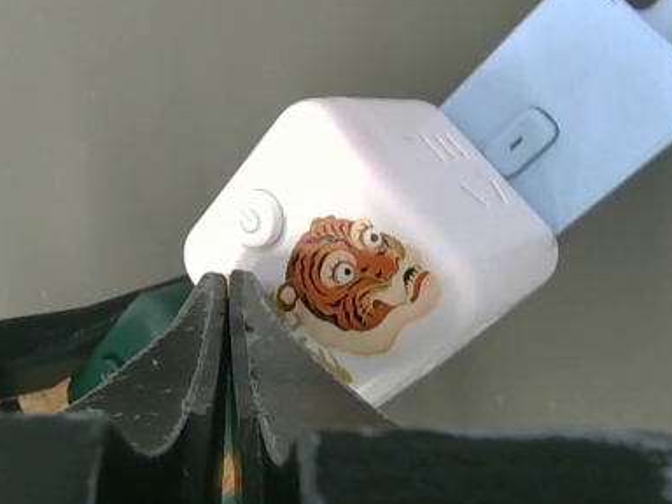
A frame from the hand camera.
<question>Would you say the surface at (587,340) is behind the surface at (363,188), depth-wise, from the camera's view?</question>
<answer>yes</answer>
<question>Work out how far the surface at (518,256) is from the camera's viewpoint.</question>
<answer>~0.143 meters</answer>
<question>Pick the nearer of the surface at (499,140) and the surface at (319,245).</question>
<answer>the surface at (319,245)</answer>
<question>The surface at (293,198) — depth?</question>
<answer>~0.137 meters</answer>
<question>what is distance between the surface at (587,340) and the surface at (319,245)</question>
<answer>~0.100 meters</answer>
